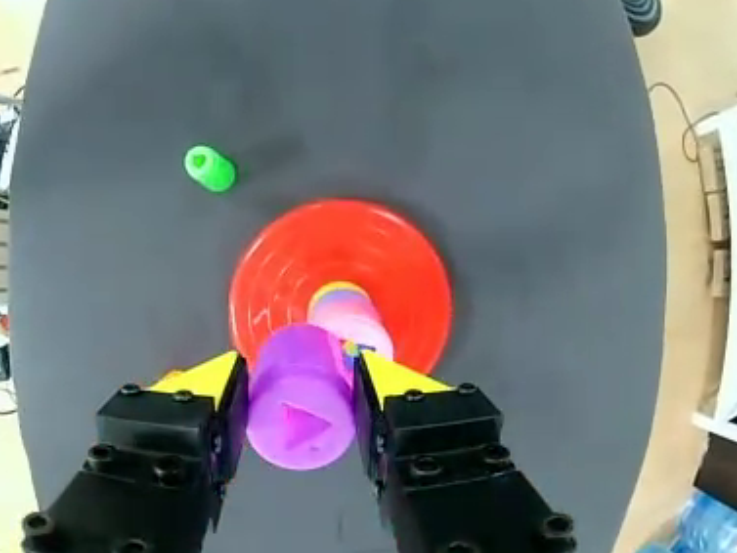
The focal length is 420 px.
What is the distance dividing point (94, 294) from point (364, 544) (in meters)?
0.34

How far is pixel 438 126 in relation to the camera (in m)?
0.32

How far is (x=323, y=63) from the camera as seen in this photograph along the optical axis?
31.5cm

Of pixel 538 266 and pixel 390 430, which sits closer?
pixel 390 430

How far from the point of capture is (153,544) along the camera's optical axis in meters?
0.05

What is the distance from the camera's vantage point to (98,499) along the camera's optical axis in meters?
0.06

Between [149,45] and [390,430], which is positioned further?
[149,45]

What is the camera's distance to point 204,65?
308mm

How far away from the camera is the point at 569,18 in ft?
1.07

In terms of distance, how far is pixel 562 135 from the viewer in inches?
13.02

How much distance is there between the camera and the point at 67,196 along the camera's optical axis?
0.30 m

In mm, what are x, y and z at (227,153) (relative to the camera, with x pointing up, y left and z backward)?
(100, 115, -314)

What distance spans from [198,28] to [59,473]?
1.590ft

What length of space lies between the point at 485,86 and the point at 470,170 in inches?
3.12

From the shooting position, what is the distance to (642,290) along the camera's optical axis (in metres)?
0.34

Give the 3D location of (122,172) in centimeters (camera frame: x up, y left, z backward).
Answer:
(8.6, 21.5, -30.8)

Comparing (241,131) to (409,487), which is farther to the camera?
(241,131)

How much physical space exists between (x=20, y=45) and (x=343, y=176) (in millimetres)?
1471

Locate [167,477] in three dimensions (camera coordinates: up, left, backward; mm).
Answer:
(-41, 37, -67)

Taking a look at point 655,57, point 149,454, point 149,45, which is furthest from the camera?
point 655,57

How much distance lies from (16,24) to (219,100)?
1.45 metres

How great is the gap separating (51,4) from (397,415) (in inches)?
20.74

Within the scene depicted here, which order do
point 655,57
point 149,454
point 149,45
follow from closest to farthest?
1. point 149,454
2. point 149,45
3. point 655,57
